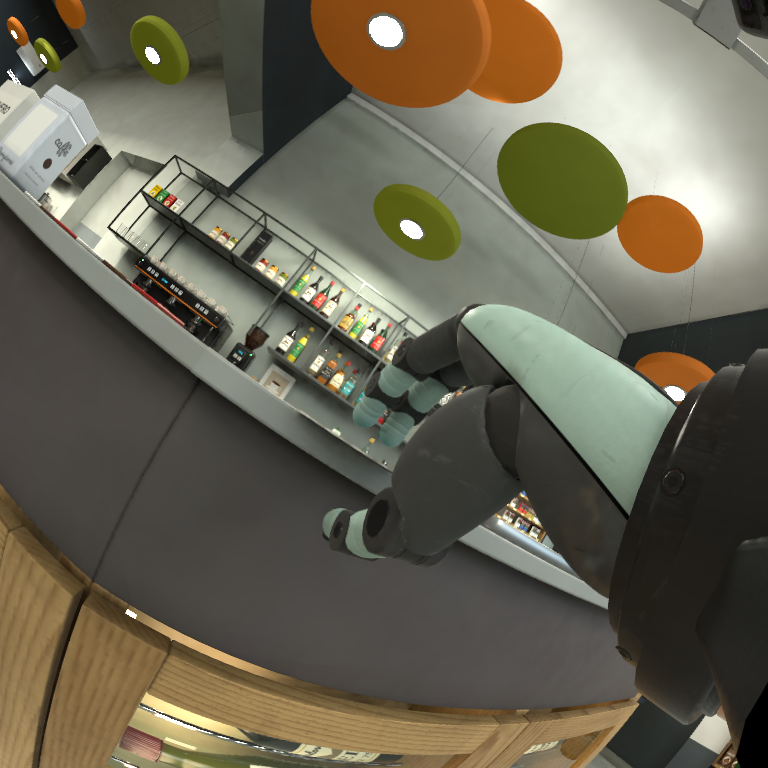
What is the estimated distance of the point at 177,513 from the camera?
0.171 meters

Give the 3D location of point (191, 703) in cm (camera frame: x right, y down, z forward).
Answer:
(-12.7, 21.1, 14.6)

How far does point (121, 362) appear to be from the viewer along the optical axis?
0.168 m

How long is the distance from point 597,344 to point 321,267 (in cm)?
333.3

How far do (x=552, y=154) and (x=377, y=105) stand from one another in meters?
2.312

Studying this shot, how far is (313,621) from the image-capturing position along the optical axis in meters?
0.197

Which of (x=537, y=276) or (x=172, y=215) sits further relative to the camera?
(x=537, y=276)

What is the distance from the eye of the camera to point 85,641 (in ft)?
0.412

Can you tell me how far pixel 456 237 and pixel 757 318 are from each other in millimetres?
3257

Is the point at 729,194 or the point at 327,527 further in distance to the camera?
the point at 729,194

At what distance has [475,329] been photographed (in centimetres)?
10.3

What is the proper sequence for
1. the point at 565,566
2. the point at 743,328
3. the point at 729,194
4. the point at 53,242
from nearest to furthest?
the point at 53,242, the point at 565,566, the point at 729,194, the point at 743,328

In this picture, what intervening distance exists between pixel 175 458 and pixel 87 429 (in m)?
0.062

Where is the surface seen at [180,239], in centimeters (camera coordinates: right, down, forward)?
(-178.2, -126.5, 263.4)

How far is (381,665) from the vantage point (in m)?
0.213

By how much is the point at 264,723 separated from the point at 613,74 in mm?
3379

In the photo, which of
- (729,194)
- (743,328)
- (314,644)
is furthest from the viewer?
(743,328)

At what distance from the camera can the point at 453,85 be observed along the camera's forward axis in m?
1.230

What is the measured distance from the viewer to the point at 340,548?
120 mm

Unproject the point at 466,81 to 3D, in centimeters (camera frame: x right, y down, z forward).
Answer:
(36.9, -135.3, 118.3)

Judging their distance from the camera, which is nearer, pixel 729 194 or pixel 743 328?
pixel 729 194

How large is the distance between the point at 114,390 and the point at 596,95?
3.319 meters

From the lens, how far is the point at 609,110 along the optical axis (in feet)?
6.089
